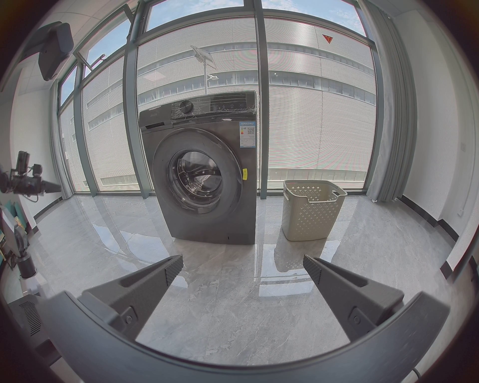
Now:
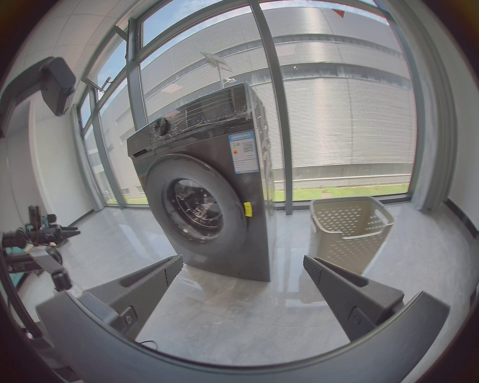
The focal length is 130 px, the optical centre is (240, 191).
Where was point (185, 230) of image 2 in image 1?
[183, 199]
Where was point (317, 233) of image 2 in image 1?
[289, 201]
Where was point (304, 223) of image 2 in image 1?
[274, 206]
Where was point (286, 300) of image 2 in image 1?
[269, 258]
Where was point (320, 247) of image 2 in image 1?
[292, 212]
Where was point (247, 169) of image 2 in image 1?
[248, 145]
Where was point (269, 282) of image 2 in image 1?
[254, 245]
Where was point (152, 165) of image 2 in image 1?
[167, 136]
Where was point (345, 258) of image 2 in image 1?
[311, 221]
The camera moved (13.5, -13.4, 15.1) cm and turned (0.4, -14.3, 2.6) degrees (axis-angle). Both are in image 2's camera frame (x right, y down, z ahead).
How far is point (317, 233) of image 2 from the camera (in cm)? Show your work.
In image 1: (289, 201)
Lens distortion: too large to triangulate
Depth ≈ 47.1 cm
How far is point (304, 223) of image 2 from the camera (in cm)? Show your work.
In image 1: (274, 206)
Lens distortion: too large to triangulate
Depth ≈ 96.0 cm
